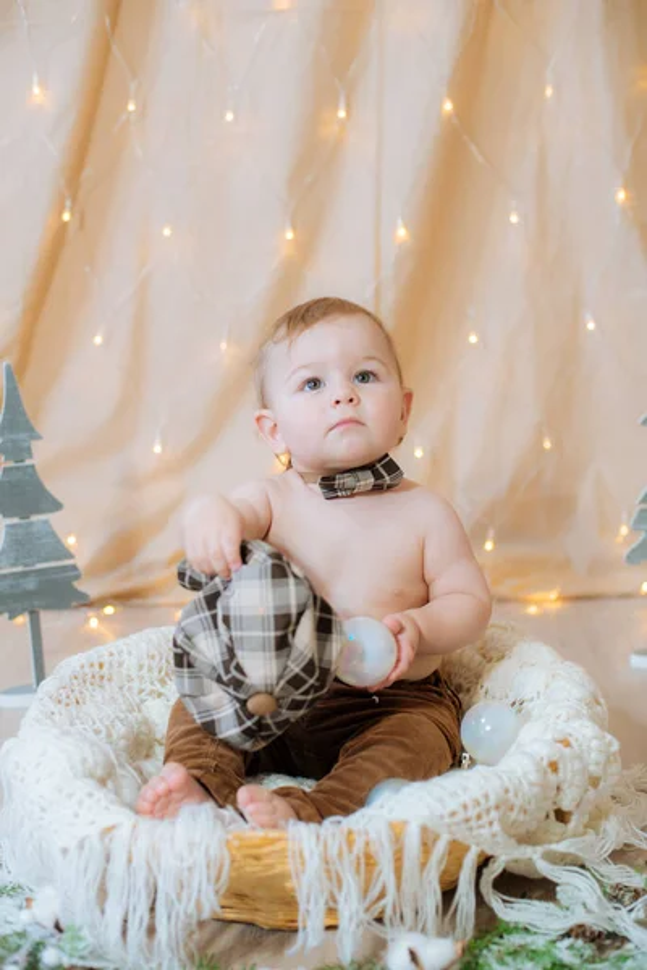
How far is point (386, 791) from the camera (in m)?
1.05
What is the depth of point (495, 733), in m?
1.14
